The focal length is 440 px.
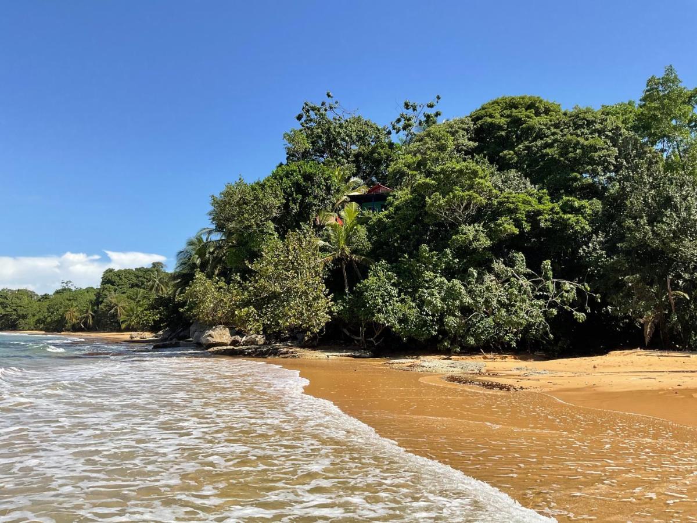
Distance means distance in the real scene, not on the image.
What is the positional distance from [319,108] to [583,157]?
28.9 meters

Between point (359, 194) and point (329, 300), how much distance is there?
15446 millimetres

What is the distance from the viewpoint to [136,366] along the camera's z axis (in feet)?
52.7

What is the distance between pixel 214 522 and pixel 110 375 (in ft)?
37.0

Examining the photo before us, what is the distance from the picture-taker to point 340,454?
4.98 m

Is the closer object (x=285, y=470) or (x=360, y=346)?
(x=285, y=470)

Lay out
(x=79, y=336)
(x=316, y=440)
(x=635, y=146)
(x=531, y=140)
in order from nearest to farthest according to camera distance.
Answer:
(x=316, y=440) < (x=635, y=146) < (x=531, y=140) < (x=79, y=336)

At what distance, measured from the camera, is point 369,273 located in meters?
20.6

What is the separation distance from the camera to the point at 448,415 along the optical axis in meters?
7.11

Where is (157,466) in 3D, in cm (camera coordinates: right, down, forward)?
(-199, 213, 458)

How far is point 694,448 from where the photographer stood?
4.98 m

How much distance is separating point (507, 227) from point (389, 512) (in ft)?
52.0

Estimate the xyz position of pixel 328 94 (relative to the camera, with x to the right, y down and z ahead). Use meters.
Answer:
(-2.02, -16.87, 44.50)

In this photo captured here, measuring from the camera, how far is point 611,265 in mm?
16250

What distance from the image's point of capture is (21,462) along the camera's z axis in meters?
4.73

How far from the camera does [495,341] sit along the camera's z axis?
60.3 feet

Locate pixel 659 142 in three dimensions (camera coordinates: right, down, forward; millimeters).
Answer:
(18187, -6979, 25750)

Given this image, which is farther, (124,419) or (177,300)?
(177,300)

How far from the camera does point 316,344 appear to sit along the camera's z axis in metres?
23.7

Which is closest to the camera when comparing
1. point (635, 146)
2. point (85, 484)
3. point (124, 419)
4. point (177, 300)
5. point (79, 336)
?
point (85, 484)

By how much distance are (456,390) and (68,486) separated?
7.62m

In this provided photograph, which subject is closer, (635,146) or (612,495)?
(612,495)

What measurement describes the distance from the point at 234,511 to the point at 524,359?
1628 cm
